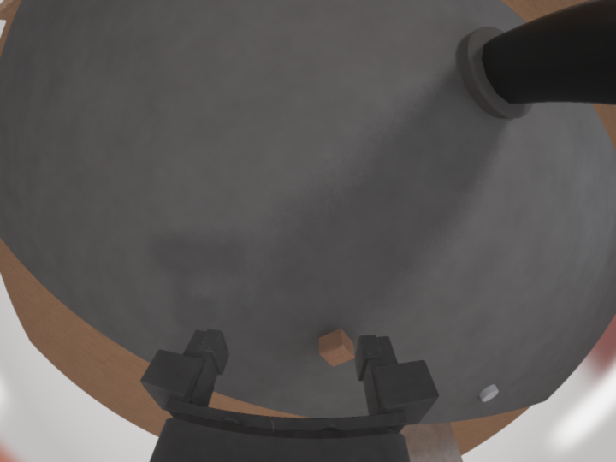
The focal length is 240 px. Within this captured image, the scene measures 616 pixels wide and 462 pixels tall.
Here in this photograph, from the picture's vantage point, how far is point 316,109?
0.556 feet

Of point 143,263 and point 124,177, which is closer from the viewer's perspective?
point 124,177

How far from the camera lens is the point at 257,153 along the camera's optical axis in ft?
0.60

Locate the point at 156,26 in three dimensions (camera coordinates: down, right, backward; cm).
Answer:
(-19.8, -14.7, -13.7)

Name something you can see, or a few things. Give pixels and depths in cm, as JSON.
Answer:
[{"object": "cube", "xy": [336, 347], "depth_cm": 21.8}, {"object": "cap", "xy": [488, 393], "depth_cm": 29.0}]

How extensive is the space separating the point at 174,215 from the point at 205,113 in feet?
0.32

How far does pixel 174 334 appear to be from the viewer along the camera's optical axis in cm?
26.2

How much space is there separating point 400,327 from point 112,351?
246.8 centimetres

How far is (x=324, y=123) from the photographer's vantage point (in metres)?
0.17

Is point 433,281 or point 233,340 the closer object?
point 433,281

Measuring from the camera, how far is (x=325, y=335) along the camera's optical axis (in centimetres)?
24.3

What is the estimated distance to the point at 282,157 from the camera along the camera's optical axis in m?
0.18

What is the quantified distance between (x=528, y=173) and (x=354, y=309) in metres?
0.24

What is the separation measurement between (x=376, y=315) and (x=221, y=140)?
0.735 ft

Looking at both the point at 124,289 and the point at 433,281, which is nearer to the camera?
the point at 433,281

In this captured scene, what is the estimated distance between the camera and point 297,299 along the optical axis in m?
0.23

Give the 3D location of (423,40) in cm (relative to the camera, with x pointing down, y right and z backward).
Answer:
(-16.1, 9.7, -14.1)

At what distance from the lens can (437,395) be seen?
67 mm
